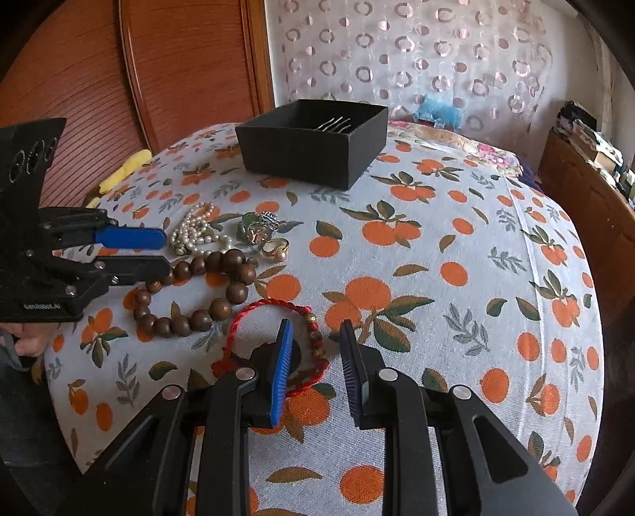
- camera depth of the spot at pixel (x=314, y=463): 8.7 centimetres
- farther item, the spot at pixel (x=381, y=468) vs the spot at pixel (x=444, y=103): the spot at pixel (x=444, y=103)
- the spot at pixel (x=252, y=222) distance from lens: 19.1 centimetres
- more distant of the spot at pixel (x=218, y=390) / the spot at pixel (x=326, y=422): the spot at pixel (x=326, y=422)
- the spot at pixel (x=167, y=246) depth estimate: 18.8 centimetres
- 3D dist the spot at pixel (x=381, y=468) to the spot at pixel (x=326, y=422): 3.7 centimetres
